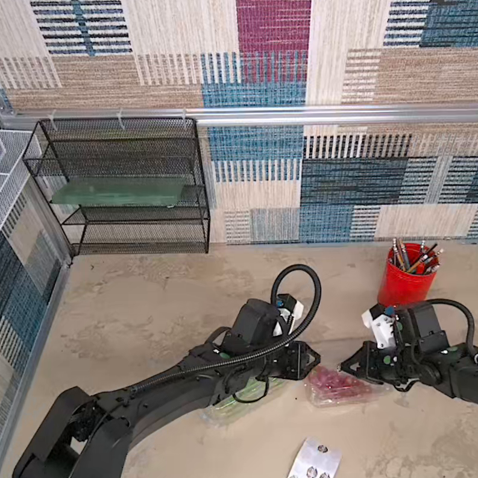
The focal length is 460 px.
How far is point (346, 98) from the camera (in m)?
0.95
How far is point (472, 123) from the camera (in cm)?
100.7
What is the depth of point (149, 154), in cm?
105.7
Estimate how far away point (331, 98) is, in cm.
95.5
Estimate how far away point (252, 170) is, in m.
1.10
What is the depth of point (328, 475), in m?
0.83
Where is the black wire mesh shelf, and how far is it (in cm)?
(134, 187), 100.3 cm
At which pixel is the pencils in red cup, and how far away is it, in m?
(427, 261), 0.985 m
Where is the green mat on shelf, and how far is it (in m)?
(82, 191), 0.993 m
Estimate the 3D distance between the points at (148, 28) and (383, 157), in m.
0.57
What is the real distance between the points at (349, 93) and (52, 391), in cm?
88.5
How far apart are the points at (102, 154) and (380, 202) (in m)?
0.69
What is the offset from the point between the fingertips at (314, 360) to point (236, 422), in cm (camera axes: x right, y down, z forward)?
-15.1, 13.4, 5.6
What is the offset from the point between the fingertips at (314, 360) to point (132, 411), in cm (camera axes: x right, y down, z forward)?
-23.5, 0.0, -36.6
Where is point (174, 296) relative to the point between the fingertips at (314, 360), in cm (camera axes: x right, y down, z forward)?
-32.2, -11.6, 27.8
